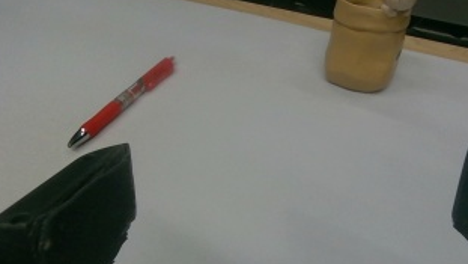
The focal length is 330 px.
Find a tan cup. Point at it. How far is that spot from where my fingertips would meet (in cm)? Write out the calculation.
Where the fingertips would meet: at (285, 157), depth ≈ 11.2 cm
Tan cup: at (364, 38), depth ≈ 28.6 cm
Ahead = object depth - fingertip depth = 28.6 - 11.2 = 17.4 cm
Right of the fingertips ≈ 8.3 cm
Down from the fingertips ≈ -9.4 cm
Total distance = sqrt(ahead^2 + right^2 + down^2) = sqrt(17.4^2 + 8.3^2 + (-9.4)^2) = 21.4 cm
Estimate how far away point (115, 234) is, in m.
0.075
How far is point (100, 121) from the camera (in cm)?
25.9
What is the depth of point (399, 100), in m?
0.313
